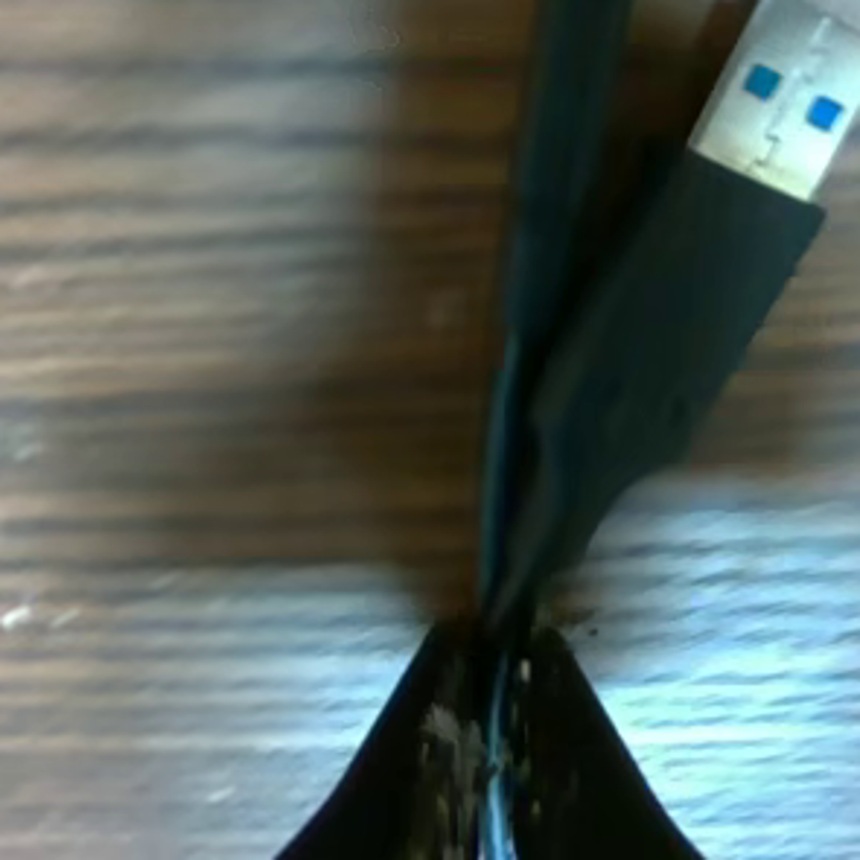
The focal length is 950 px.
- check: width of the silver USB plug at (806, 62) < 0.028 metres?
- Yes.
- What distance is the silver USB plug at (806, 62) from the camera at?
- ~7.4 centimetres.
